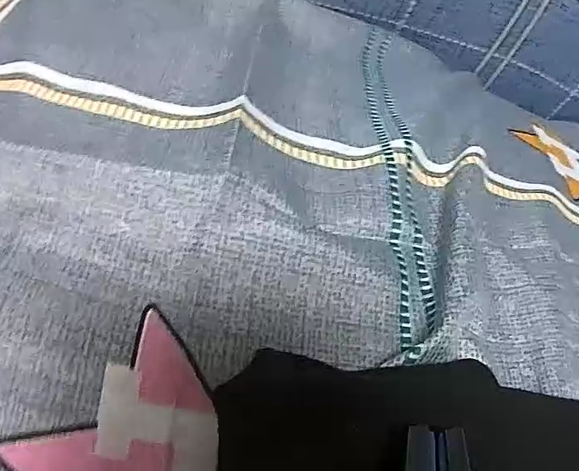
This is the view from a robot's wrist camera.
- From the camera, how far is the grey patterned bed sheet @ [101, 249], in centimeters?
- 15 cm
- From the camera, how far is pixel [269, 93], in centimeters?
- 22 cm
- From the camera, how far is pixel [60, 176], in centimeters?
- 16 cm
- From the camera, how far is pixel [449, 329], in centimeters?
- 16 cm
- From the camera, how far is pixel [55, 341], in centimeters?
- 13 cm
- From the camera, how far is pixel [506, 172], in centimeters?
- 24 cm
